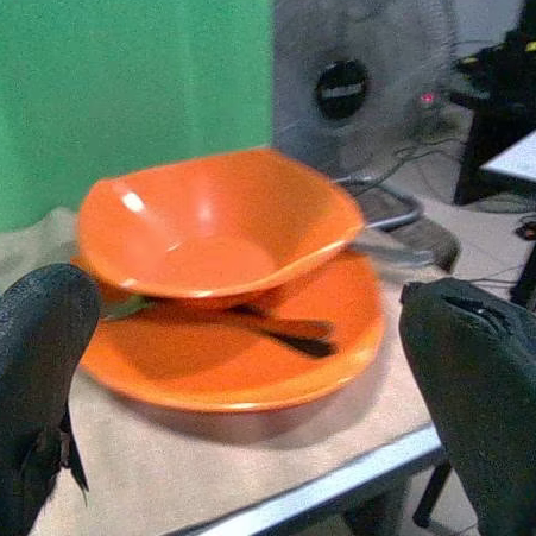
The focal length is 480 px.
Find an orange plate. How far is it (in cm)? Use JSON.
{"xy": [209, 227], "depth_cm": 37.7}
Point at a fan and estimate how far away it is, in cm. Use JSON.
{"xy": [363, 31], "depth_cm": 74.2}
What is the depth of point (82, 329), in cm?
9.1
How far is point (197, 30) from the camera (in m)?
0.417
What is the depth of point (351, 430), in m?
0.234
